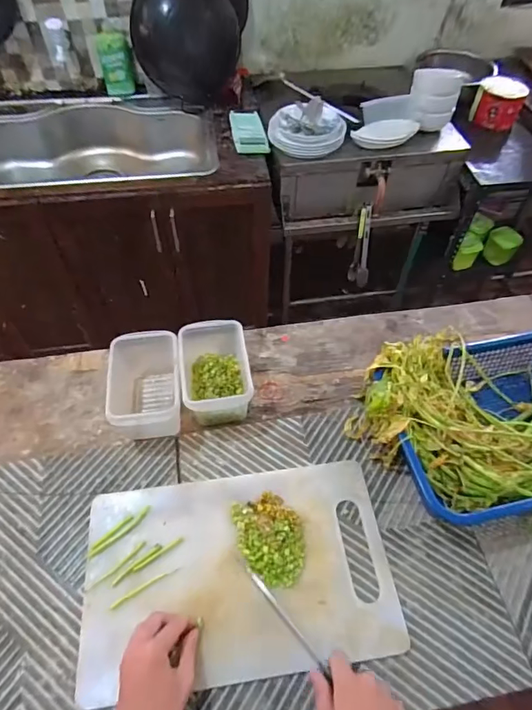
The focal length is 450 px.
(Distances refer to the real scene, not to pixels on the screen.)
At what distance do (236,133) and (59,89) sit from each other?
2.281ft

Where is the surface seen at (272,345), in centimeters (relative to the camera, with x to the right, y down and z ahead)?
(1.2, -1.8, 82.6)

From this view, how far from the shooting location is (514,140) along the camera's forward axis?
1425 mm

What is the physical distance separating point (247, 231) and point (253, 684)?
114.6cm

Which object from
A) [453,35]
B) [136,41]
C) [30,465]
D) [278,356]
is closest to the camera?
[30,465]

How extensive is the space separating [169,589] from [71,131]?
5.106ft

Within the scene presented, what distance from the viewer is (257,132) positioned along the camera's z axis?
142.2cm

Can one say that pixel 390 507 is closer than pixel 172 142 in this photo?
Yes

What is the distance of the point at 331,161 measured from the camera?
1.335 metres

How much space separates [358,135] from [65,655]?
1374mm

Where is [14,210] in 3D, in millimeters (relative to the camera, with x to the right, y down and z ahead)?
(-713, -409, 1267)

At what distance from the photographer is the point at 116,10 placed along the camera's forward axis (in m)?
1.396

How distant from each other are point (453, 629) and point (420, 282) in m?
1.340

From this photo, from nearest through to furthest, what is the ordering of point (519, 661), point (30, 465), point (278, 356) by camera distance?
point (519, 661) < point (30, 465) < point (278, 356)

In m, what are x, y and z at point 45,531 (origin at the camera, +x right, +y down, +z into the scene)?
(-0.310, 0.249, 0.630)

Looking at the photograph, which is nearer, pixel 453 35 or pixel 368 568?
pixel 368 568

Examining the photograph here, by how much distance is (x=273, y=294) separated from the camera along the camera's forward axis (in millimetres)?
1701

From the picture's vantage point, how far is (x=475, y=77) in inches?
59.51

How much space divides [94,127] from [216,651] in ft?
5.390

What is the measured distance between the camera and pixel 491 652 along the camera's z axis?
0.551m

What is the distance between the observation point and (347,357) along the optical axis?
31.91 inches

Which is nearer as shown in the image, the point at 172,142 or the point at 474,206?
the point at 474,206

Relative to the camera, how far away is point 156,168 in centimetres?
159.9
